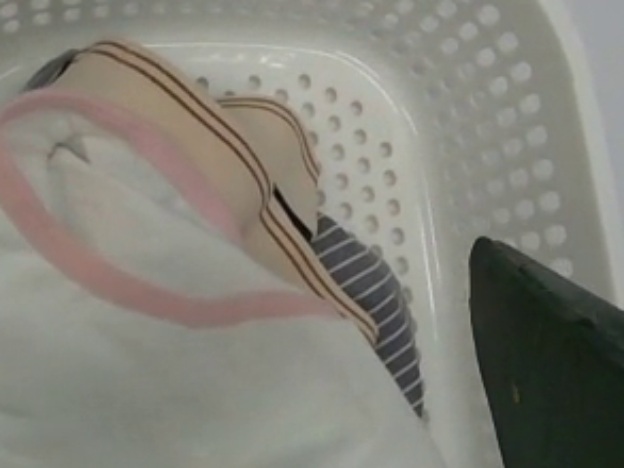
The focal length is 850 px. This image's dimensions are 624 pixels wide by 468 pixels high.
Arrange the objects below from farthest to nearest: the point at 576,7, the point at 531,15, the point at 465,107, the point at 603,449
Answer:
the point at 576,7 > the point at 465,107 > the point at 531,15 > the point at 603,449

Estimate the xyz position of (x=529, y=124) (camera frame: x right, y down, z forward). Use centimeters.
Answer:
(7.7, -4.0, 30.3)

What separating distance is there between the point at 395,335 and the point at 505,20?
119 mm

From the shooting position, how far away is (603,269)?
0.928 ft

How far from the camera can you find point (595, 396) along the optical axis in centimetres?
9.9

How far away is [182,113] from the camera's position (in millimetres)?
234

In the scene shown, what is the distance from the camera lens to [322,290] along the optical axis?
28.3cm

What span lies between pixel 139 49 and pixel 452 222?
0.516ft

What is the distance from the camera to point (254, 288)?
22.6 centimetres

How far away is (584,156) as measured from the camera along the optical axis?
0.285 meters

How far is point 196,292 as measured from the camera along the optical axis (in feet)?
0.717

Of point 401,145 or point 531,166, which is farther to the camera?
point 401,145

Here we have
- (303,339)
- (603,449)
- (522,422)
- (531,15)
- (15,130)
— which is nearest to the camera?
(603,449)

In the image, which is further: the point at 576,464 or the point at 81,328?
the point at 81,328

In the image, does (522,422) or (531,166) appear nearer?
(522,422)

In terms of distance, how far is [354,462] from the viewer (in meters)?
0.221

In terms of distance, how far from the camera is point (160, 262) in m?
0.216

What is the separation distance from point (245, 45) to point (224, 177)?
0.111 metres

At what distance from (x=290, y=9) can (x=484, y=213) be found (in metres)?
0.108

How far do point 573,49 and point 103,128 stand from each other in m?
0.162

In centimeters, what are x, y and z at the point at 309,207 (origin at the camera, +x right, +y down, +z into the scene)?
(-0.1, -1.0, 29.9)

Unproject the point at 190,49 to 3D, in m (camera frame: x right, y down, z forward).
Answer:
(-0.048, -0.073, 0.324)
